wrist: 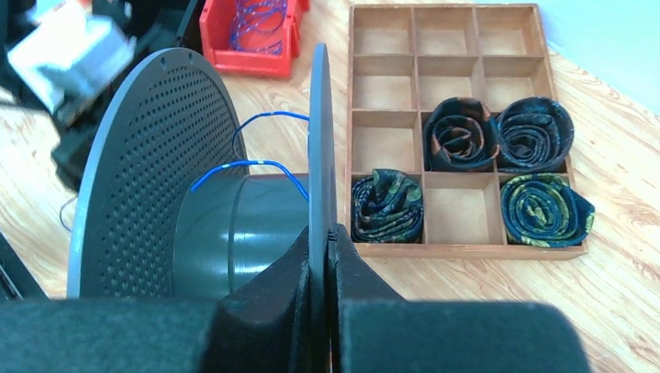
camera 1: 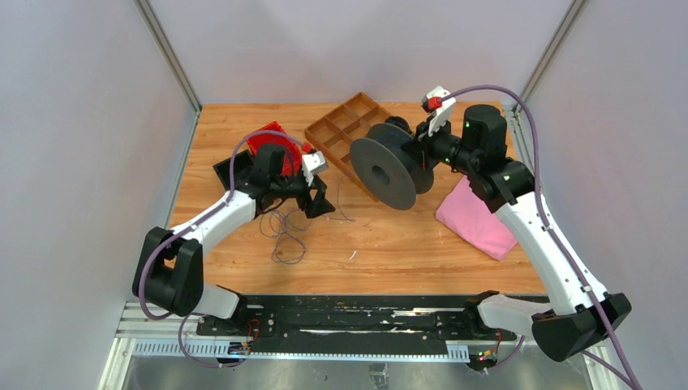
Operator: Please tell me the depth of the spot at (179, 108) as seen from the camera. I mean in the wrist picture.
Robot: 16.5cm
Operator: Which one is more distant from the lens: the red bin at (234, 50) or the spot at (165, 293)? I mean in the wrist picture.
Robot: the red bin at (234, 50)
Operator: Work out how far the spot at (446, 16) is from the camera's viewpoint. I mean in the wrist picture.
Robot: 55.1cm
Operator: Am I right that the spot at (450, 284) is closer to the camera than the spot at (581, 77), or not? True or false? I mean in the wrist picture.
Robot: true
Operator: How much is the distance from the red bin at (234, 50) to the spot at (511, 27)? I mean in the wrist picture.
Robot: 41.0cm
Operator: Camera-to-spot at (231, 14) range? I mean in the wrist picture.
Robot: 58.4cm
